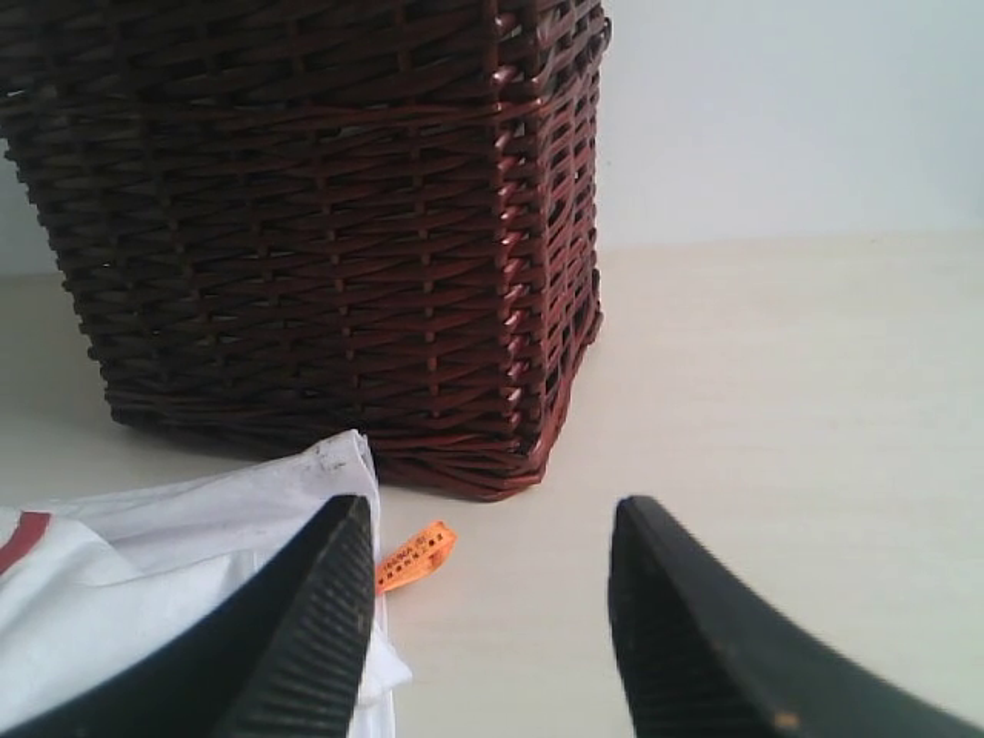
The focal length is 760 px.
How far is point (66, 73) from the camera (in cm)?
35.3
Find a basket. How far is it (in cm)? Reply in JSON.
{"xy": [315, 208], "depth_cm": 35.0}
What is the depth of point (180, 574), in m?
0.35
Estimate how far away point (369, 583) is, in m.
0.12
